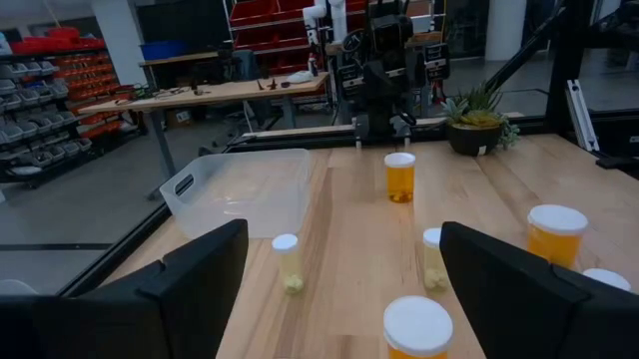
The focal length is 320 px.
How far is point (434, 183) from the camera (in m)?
0.53
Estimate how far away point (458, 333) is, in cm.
28.1
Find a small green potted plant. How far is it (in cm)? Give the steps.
Location: (480, 129)
Edges: (465, 94), (490, 151)
Apparent size = √((490 - 465)² + (151 - 94)²) = 62 px
Physical size ≈ 11.9 cm
Depth = focal length · physical size / apparent size = 320 · 11.9 / 62 = 61.4 cm
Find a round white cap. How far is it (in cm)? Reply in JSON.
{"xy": [560, 219], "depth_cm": 29.9}
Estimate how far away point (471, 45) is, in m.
4.61
